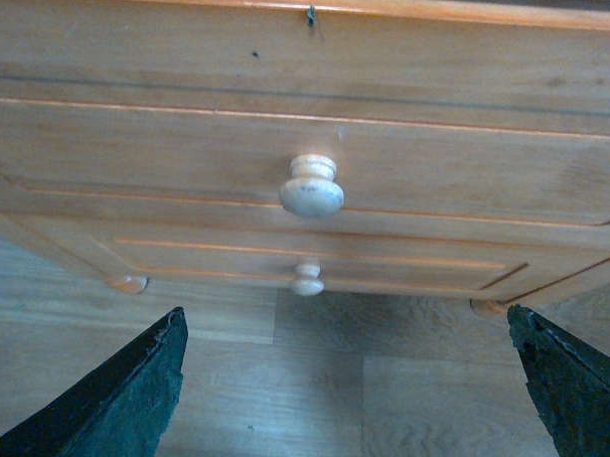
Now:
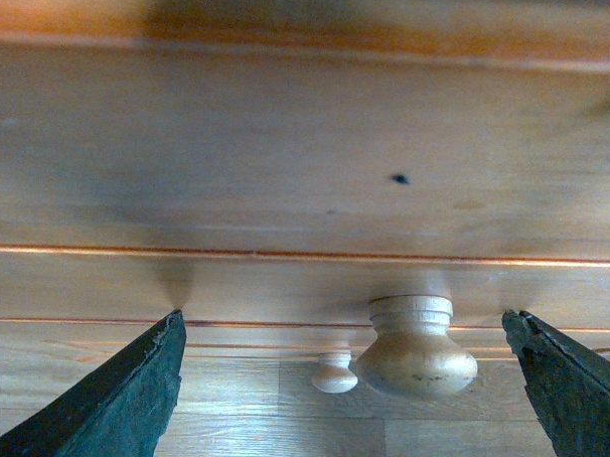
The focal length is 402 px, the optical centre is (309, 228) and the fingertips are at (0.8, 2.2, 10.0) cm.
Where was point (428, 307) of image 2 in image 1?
[317, 160]
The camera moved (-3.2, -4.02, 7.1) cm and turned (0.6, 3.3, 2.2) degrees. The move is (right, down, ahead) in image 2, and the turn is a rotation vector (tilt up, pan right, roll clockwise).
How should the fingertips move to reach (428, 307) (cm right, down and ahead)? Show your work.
Same point in image 1: (317, 160)
Lens distortion: small
With the camera's turn undone = (317, 160) rotated by (-0.6, -3.3, -2.2) degrees = (291, 164)
Disparity in y = 164 - 307 = -143 px
Pixels from centre = 164 - 228 = -64 px
Depth = (focal length * move down - pixels from centre * move ahead) / disparity = (402 * (-4.02) - (-64) * 7.1) / (-143) = (-1616.04 - (-454.4)) / (-143) = -1161.64 / (-143) = 8.1 cm
Right of the camera = (x - centre x) * depth / focal length = (428 - 309) * 8.1 / 402 = 2.4 cm
Down from the camera = (y - centre y) * depth / focal length = (307 - 228) * 8.1 / 402 = 1.6 cm
From the fingertips = (right, down, depth) - fingertips = (2.4, 1.6, 8.1) - (0.8, 2.2, 10.0) = (1.6, -0.6, -1.9) cm
Between the fingers? maybe
